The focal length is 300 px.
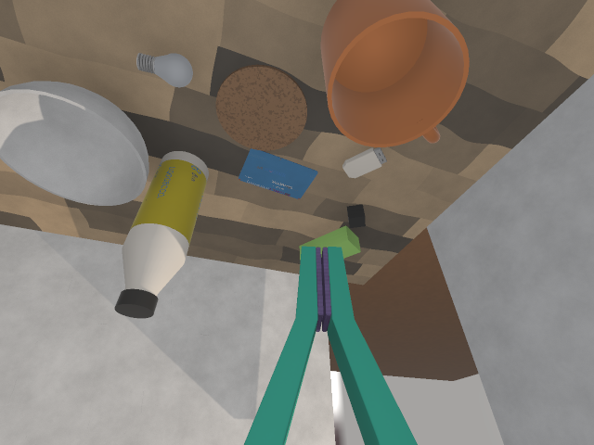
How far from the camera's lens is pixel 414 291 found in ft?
8.293

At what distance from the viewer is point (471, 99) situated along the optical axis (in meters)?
0.290

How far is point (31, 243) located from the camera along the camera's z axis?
633 millimetres

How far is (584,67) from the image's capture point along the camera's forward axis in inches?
10.49

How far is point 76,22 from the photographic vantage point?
0.239 m

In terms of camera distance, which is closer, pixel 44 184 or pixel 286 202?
pixel 44 184

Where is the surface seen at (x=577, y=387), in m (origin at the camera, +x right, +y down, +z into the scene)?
(0.398, 0.235, 0.420)

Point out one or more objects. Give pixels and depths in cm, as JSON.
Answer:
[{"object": "bulb", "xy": [167, 68], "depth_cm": 24.3}, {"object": "block", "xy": [355, 216], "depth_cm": 39.5}, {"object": "bowl", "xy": [71, 143], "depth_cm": 31.9}, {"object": "card", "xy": [277, 173], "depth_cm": 36.2}, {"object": "coaster", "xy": [261, 108], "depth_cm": 29.2}, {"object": "bottle", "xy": [161, 232], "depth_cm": 26.7}]

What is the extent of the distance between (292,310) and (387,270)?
65.83 inches

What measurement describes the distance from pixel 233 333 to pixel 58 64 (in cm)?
55.5

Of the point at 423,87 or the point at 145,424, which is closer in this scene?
the point at 423,87

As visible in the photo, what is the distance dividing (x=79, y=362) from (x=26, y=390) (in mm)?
75

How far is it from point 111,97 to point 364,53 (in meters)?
0.241

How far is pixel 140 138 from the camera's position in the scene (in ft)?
0.921

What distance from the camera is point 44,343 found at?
0.538 metres

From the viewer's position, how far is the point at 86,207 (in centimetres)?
41.0

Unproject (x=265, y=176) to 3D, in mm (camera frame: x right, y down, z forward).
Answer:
(-38, -57, 366)

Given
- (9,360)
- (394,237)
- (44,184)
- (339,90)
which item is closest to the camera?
(339,90)
